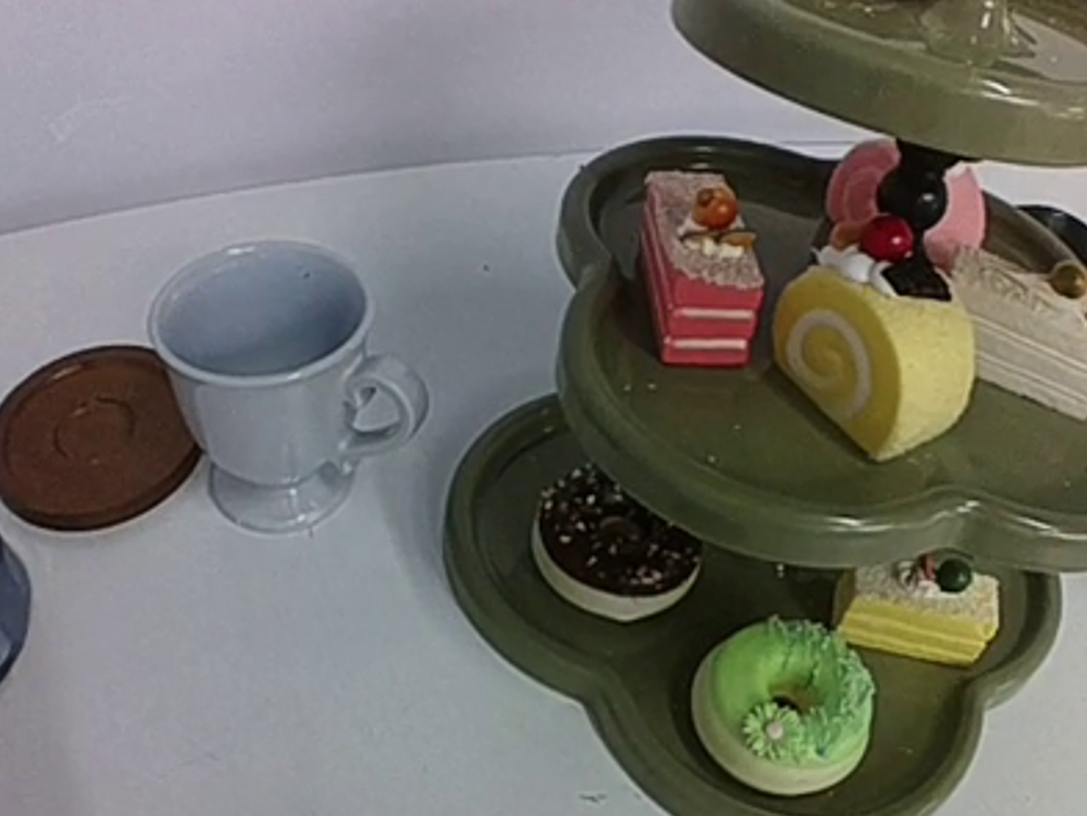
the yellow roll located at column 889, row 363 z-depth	25.0 cm
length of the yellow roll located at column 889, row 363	6.1 cm
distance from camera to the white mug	35.8 cm
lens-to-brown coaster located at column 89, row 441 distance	38.2 cm
